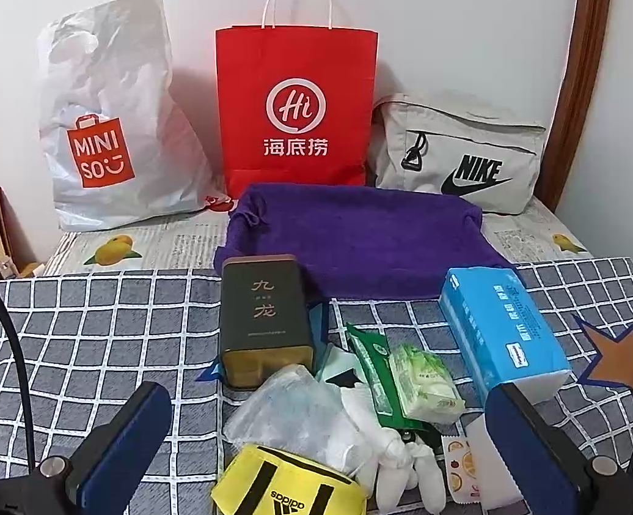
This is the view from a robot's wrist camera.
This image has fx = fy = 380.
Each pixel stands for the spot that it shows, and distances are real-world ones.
The vector from the point at x=73, y=441 to the point at x=433, y=248 has a length of 49.6 cm.
The point at x=73, y=441 is at a depth of 25.5 cm.
The distance from the camera to the point at x=248, y=431 is 28.4 cm.
Measured from the camera, the point at x=159, y=84 is 41.5 cm away.
Out of the point at x=373, y=493 and the point at x=66, y=197, the one further from the camera is the point at x=66, y=197.
The distance of the point at x=248, y=431 from the point at x=373, y=493 is about 11.3 cm.
Looking through the camera, the point at x=433, y=248 is about 51.3 cm away.
From where the picture was taken, the point at x=391, y=145 is about 58.5 cm away.
